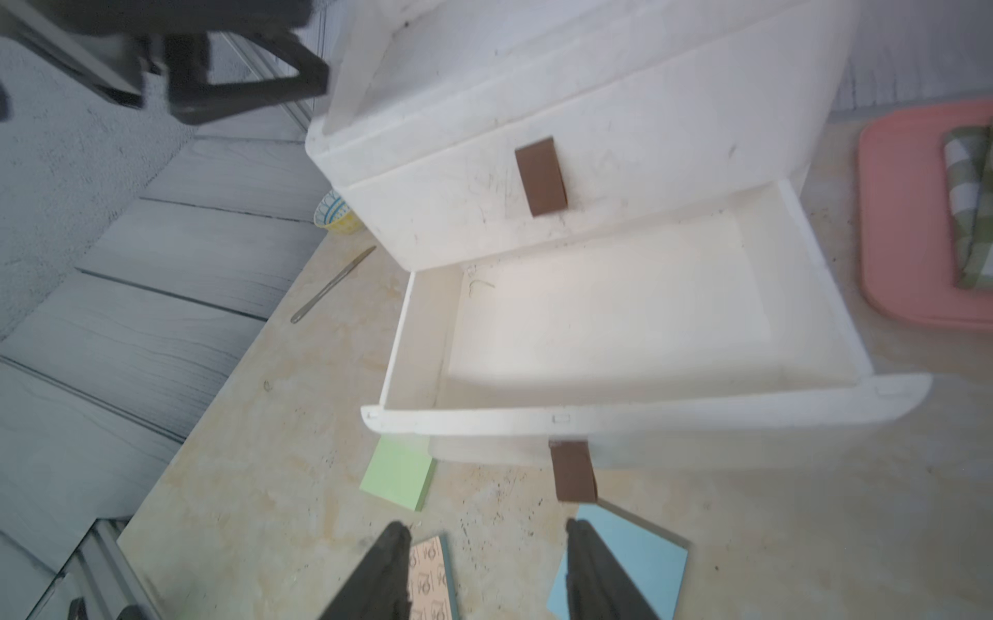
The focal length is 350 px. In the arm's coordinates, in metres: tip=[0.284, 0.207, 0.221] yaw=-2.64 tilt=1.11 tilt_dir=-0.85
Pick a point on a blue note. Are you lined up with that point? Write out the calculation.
Blue note: pixel (639, 558)
Going straight down, the gripper lands at: (616, 559)
Gap right in the image ≈ 0.017 m
Gap up in the image ≈ 0.000 m
Image right, in the arm's axes = (cos(yaw), sin(yaw)) = (cos(-2.64), sin(-2.64)) = (-0.877, -0.481)
Image up, in the arm's axes = (-sin(yaw), cos(yaw)) = (0.481, -0.877)
Move = gap right × image right + gap up × image up = 0.017 × (-0.877, -0.481) + 0.000 × (0.481, -0.877) = (-0.015, -0.008) m
Target = tip + move = (0.284, 0.207) + (-0.015, -0.008) = (0.269, 0.199) m
Length of the move = √((-0.015)² + (-0.008)²) = 0.017 m
Lined up (within 0.02 m)? 0.017 < 0.02, so yes
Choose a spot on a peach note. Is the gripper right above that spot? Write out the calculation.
Peach note: pixel (430, 569)
Going straight down, the gripper lands at: (616, 559)
Gap right in the image ≈ -0.153 m
Gap up in the image ≈ -0.005 m
Image right, in the arm's axes = (cos(yaw), sin(yaw)) = (cos(-2.64), sin(-2.64)) = (-0.877, -0.481)
Image up, in the arm's axes = (-sin(yaw), cos(yaw)) = (0.481, -0.877)
Move = gap right × image right + gap up × image up = -0.153 × (-0.877, -0.481) + (-0.005) × (0.481, -0.877) = (0.132, 0.078) m
Target = tip + move = (0.284, 0.207) + (0.132, 0.078) = (0.416, 0.285) m
Length of the move = √(0.132² + 0.078²) = 0.153 m
Lined up (within 0.02 m)? 0.153 ≥ 0.02, so no
